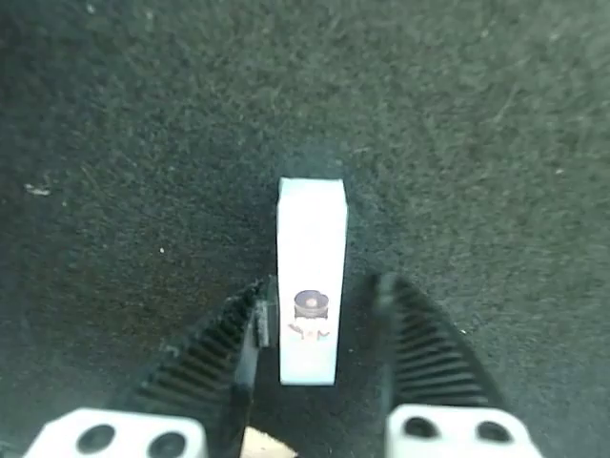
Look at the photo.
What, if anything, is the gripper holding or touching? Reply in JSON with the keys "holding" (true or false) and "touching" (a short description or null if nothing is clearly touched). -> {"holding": false, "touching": null}
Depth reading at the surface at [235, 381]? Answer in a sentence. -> The depth of the surface at [235, 381] is 3.7 inches.
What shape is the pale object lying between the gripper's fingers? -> A long, narrow rectangular block
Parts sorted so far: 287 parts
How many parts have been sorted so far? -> 287 parts
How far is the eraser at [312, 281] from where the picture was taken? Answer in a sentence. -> In this image, the depth of the eraser at [312, 281] is roughly 4.3 inches.
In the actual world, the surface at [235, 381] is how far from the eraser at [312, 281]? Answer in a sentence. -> The estimated distance from the eraser at [312, 281] to the surface at [235, 381] is 1.2 inches.
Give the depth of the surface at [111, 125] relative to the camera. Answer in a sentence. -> The distance from the camera to the surface at [111, 125] is 4.4 inches.
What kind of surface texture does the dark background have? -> It looks rough and fuzzy, like felt or carpet, with small pale specks.
